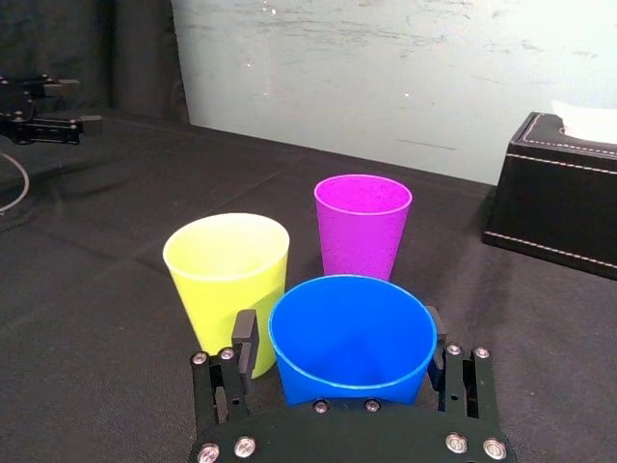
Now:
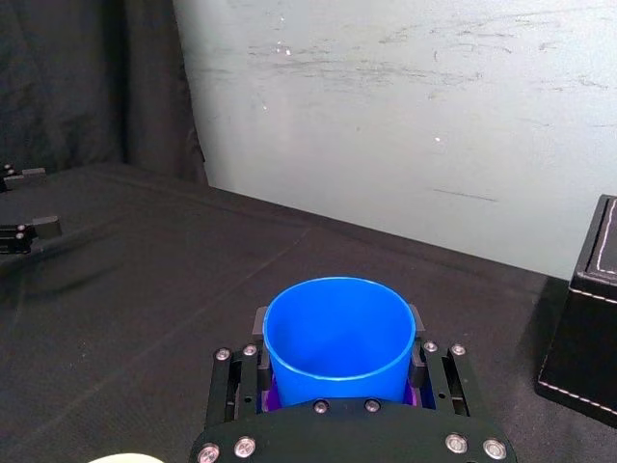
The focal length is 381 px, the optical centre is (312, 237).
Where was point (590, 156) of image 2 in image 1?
[528, 109]
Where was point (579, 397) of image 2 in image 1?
[513, 238]
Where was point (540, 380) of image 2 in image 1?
[485, 230]
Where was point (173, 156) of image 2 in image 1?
[158, 107]
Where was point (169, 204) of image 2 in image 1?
[170, 139]
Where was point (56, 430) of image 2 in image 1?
[127, 267]
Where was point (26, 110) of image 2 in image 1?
[17, 46]
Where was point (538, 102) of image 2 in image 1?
[490, 62]
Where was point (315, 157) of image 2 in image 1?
[296, 112]
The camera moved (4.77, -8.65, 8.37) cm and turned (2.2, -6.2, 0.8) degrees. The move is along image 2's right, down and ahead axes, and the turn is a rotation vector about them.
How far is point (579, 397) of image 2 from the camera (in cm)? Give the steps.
In image 1: (513, 238)
Lens distortion: small
Without the rotation = (513, 238) rotated by (-2.2, 6.2, -0.8) degrees = (569, 250)
Disparity in y = 250 − 397 = -147 px
Pixels from centre = 250 − 237 = 13 px
Depth = (focal length × move down − pixels from centre × move ahead) ÷ disparity = (381 × (-8.65) − 13 × 8.37) ÷ (-147) = (-3295.65 − 108.81) ÷ (-147) = -3404.46 ÷ (-147) = 23.2 cm
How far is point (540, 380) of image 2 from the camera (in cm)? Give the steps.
In image 1: (485, 230)
Lens distortion: small
Without the rotation = (485, 230) rotated by (-2.2, 6.2, -0.8) degrees = (537, 242)
Disparity in y = 242 − 380 = -138 px
Pixels from centre = 242 − 237 = 5 px
Depth = (focal length × move down − pixels from centre × move ahead) ÷ disparity = (381 × (-8.65) − 5 × 8.37) ÷ (-138) = (-3295.65 − 41.85) ÷ (-138) = -3337.5 ÷ (-138) = 24.2 cm
